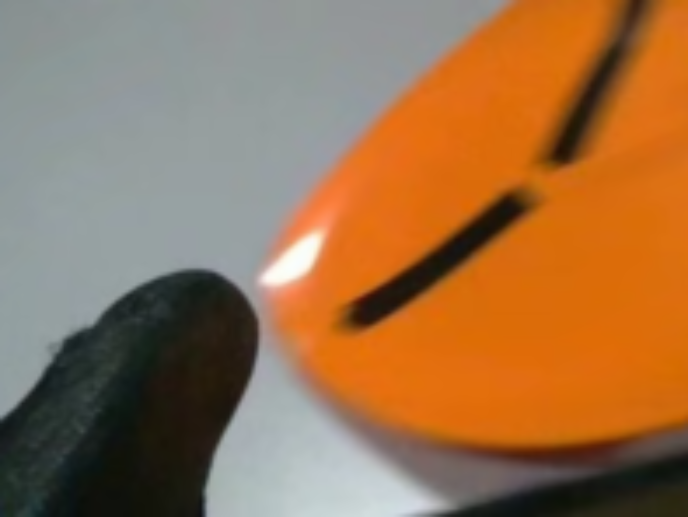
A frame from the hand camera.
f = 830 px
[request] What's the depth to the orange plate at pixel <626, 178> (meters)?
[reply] 0.271 metres
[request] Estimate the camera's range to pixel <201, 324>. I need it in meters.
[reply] 0.087 metres
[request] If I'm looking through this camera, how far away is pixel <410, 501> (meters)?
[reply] 0.235 metres
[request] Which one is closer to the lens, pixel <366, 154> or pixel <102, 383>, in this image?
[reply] pixel <102, 383>
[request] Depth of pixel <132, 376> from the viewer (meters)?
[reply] 0.074 metres
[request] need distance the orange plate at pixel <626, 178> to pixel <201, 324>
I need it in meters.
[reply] 0.217 metres
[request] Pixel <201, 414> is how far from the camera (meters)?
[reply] 0.086 metres
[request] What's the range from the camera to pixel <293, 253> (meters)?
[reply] 0.332 metres
